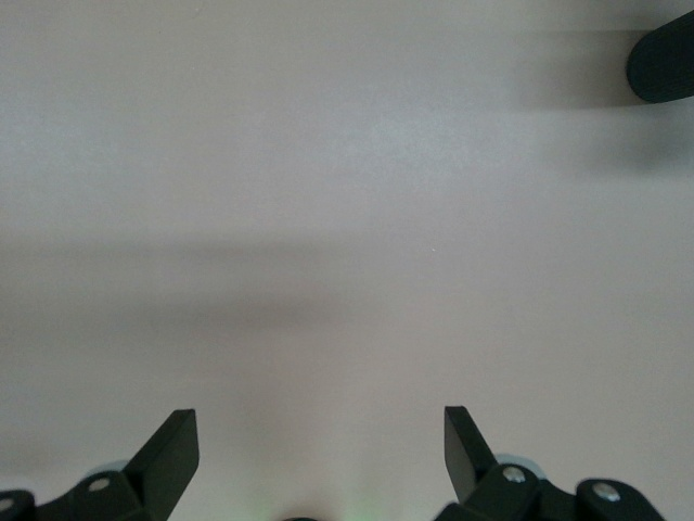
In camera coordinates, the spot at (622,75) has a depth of 572 mm.
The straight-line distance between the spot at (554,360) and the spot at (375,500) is 370 mm.
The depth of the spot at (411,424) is 667 mm.
